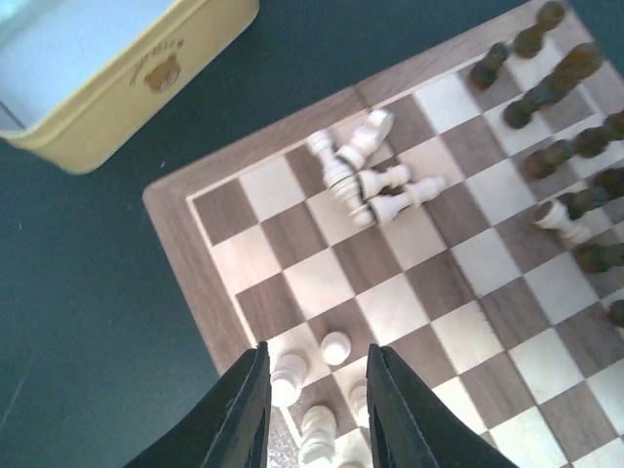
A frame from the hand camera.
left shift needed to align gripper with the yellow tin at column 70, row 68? Yes
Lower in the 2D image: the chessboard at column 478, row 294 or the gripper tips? The gripper tips
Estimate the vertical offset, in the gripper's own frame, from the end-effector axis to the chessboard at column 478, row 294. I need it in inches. 1.9 inches down
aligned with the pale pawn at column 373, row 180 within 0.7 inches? No
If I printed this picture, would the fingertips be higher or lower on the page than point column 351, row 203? Lower
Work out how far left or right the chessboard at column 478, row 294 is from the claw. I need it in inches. 3.5 inches to the right
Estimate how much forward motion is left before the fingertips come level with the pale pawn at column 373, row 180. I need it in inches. 5.0 inches
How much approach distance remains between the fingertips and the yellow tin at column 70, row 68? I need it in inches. 8.7 inches
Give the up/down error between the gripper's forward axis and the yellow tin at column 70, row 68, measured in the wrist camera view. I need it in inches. 2.4 inches up
